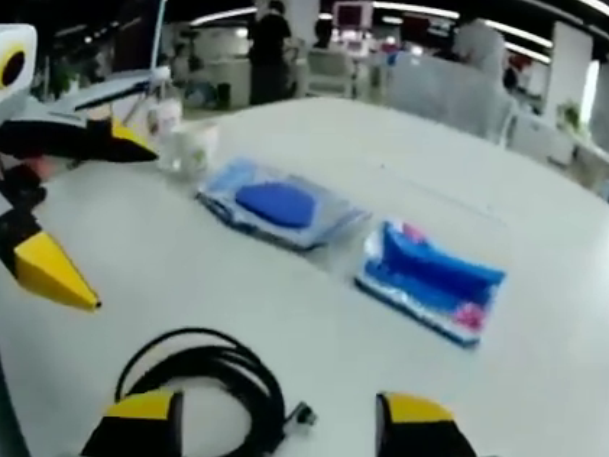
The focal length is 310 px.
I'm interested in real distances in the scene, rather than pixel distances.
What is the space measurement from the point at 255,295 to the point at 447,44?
3450mm

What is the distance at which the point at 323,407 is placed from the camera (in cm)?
17.6

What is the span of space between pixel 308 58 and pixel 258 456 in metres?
3.284

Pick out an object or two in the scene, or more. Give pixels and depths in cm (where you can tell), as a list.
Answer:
- cable (209, 398)
- clear packet (282, 204)
- blue crumpled packet (434, 276): 26.2 cm
- cup (191, 146): 40.6 cm

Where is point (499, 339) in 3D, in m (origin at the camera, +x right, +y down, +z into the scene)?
(0.180, 0.094, 0.225)

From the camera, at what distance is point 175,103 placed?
44.0cm

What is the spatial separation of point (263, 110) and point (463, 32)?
236.8 centimetres

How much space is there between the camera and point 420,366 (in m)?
0.204

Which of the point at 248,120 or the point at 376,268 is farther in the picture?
the point at 248,120

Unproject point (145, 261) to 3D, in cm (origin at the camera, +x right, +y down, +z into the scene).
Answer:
(-16.3, 3.1, 28.5)

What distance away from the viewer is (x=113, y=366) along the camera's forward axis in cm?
18.2

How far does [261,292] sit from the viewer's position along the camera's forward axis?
10.27 inches

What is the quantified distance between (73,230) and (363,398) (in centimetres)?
39.5

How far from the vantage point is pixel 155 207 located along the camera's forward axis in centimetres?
37.6

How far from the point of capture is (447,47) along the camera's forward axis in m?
2.565

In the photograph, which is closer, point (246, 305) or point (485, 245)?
point (246, 305)

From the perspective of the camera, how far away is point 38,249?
101 mm

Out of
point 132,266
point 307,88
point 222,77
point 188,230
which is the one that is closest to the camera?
point 132,266
